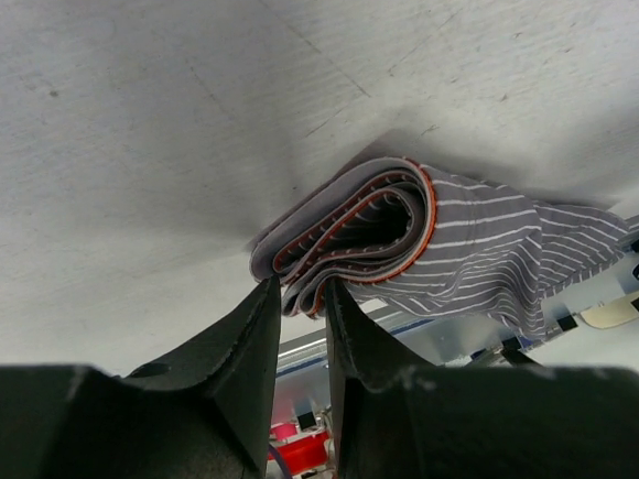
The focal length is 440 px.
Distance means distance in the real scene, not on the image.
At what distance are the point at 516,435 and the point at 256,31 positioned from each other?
81mm

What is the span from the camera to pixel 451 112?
12.9 centimetres

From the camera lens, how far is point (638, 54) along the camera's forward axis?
0.134m

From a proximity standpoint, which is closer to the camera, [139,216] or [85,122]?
[85,122]

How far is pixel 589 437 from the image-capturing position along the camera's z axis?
0.030 metres

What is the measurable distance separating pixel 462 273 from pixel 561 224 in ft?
0.281

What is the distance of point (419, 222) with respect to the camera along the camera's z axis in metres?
0.137

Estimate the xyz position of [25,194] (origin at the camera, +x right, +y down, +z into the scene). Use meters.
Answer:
(-0.070, -0.011, 0.101)

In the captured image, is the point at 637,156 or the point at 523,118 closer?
the point at 523,118

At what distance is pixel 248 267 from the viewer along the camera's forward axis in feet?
0.578

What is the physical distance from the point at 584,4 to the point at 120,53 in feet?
0.359

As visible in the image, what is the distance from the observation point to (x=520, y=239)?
19.0 centimetres

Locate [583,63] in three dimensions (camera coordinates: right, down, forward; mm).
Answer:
(79, -53, 128)

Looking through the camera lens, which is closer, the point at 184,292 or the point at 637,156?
the point at 184,292

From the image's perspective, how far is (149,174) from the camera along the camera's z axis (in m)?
0.110

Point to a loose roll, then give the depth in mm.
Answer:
(355, 225), 148 mm

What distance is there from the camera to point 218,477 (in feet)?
0.222

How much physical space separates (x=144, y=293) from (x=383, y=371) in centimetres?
12.3
